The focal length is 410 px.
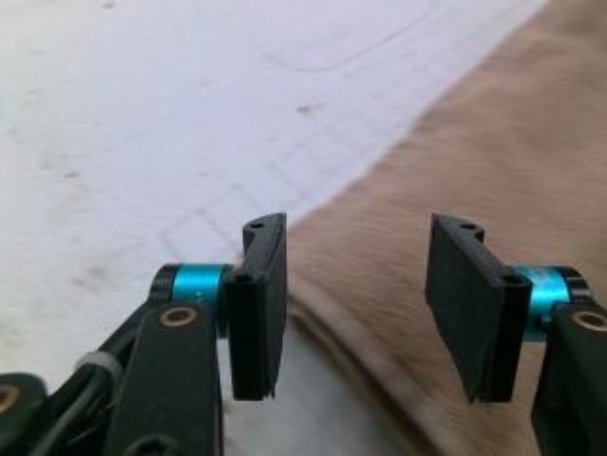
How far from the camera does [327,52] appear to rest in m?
0.249

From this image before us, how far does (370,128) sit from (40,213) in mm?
155

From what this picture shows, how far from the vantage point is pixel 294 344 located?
0.476 feet

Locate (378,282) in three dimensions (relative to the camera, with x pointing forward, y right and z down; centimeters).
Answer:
(15.9, 2.9, 2.1)

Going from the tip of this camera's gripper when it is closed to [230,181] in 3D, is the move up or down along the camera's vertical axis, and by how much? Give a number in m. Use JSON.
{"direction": "up", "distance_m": 0.027}

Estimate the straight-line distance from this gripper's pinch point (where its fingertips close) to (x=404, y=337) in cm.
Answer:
5.3

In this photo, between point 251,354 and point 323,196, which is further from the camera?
point 323,196

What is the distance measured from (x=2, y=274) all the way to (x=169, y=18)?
18.5 cm

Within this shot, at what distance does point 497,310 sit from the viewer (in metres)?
0.072

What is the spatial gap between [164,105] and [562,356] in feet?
0.671

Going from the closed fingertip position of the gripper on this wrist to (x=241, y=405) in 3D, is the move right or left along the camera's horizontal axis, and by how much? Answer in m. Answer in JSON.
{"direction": "left", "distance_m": 0.034}

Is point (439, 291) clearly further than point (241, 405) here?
No

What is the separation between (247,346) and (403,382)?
0.080 meters

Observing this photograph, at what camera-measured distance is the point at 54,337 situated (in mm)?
143

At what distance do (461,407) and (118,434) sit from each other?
0.111 m

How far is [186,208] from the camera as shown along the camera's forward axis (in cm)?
17.6

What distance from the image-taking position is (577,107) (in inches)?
8.69

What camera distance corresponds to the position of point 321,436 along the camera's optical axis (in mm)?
129

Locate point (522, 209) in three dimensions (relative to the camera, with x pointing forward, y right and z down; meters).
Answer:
(0.180, 0.099, -0.008)

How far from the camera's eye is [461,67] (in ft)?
0.815

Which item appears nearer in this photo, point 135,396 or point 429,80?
point 135,396

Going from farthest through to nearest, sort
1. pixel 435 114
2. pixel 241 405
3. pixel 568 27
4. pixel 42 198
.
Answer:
pixel 568 27
pixel 435 114
pixel 42 198
pixel 241 405

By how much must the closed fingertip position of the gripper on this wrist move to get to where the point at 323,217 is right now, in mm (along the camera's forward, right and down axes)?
(65, -6, -11)

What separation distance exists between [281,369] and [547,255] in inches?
4.66

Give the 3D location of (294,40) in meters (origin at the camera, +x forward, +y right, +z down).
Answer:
(0.254, -0.005, -0.116)

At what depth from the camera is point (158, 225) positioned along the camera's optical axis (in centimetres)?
17.1

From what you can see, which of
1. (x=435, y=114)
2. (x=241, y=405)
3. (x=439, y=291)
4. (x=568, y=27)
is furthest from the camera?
(x=568, y=27)
